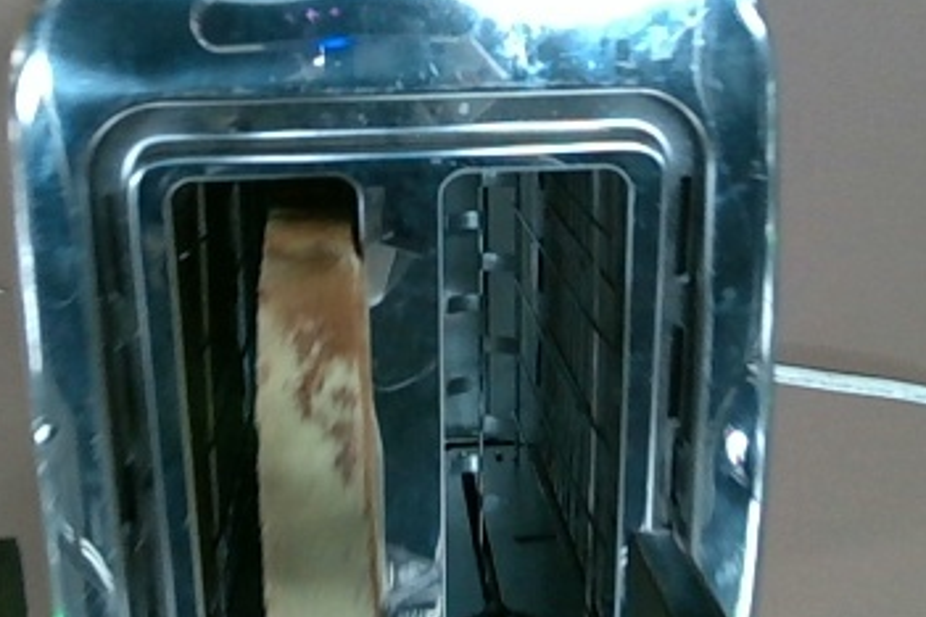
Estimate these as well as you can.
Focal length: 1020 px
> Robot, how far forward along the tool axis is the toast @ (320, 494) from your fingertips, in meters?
0.011m
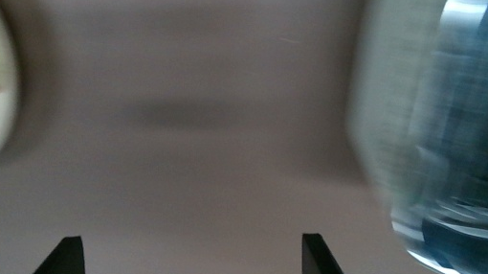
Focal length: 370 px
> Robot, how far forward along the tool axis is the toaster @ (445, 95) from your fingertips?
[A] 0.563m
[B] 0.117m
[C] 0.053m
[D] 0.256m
[C] 0.053m
